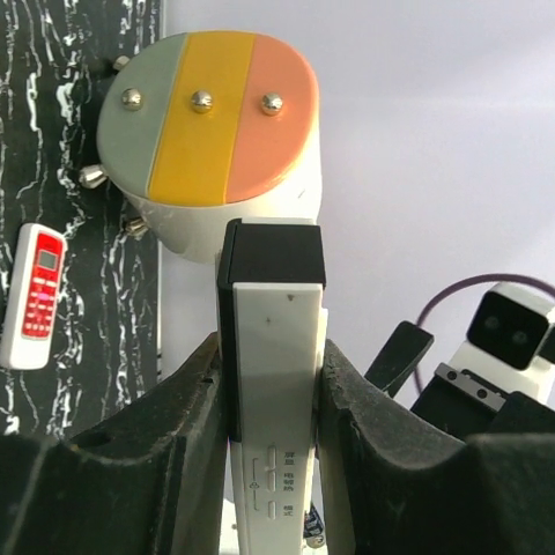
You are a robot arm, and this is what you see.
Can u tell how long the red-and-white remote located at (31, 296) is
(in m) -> 0.13m
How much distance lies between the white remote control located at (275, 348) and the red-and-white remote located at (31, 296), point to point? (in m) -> 0.41m
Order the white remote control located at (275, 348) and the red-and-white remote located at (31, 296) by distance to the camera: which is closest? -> the white remote control
